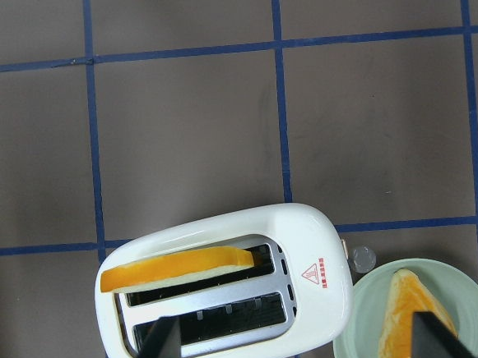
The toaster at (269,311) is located 0.186 m from the end effector's fingertips.
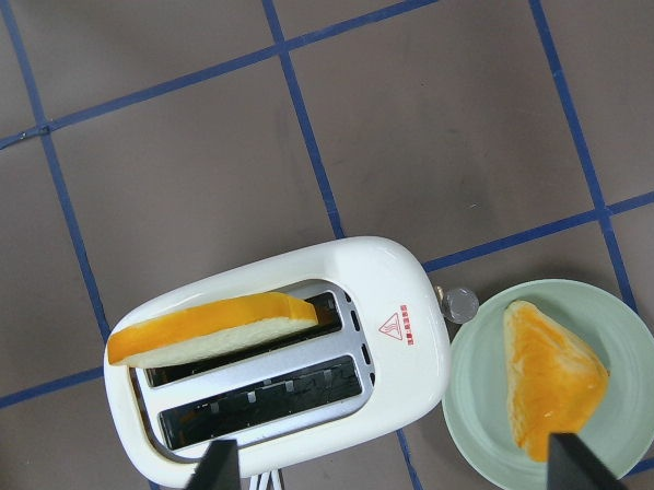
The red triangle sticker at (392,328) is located 0.156 m from the end effector's fingertips.
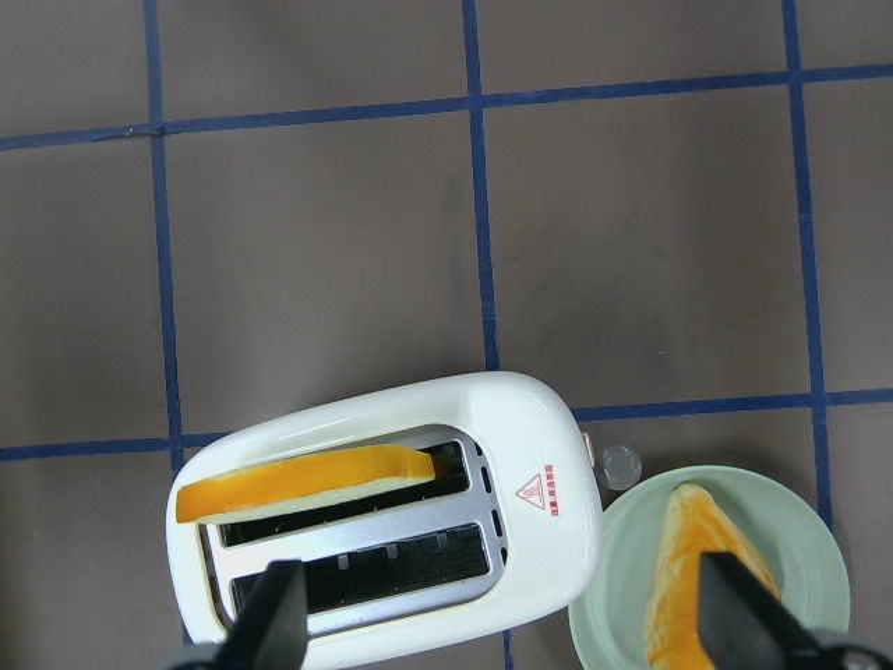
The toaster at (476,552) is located 0.186 m from the end effector's fingertips.
